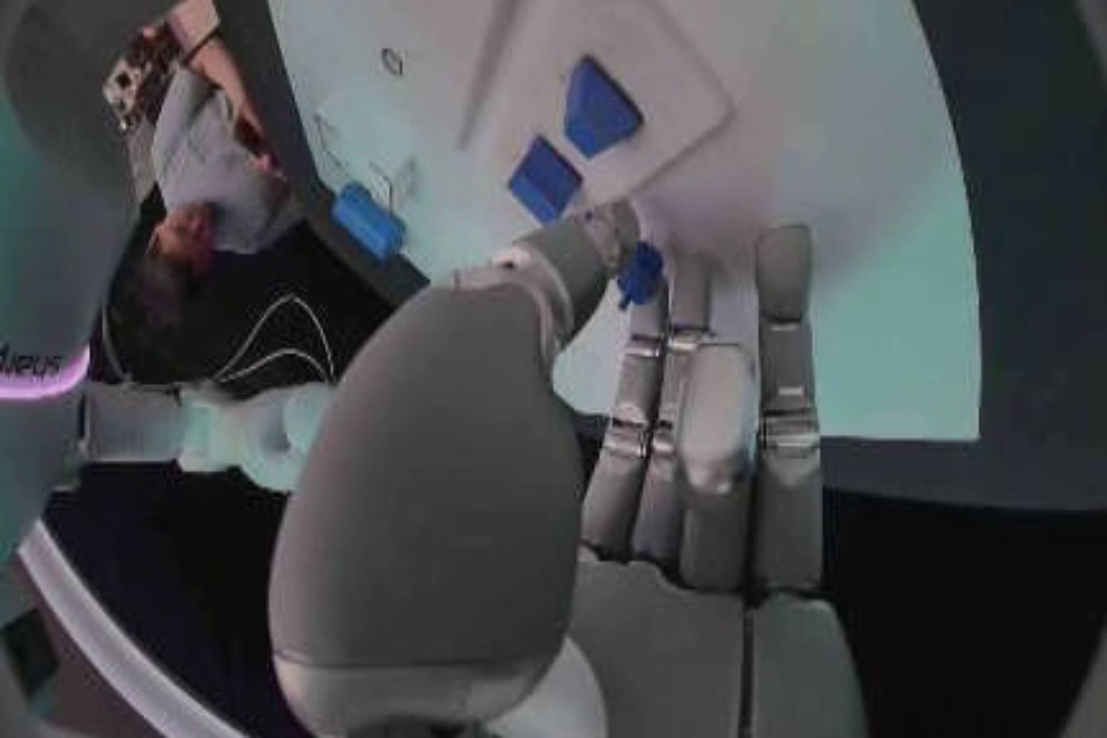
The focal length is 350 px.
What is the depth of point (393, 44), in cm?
11.3
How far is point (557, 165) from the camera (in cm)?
11.9
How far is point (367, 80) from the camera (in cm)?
13.8
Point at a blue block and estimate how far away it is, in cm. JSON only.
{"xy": [603, 114], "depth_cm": 8.6}
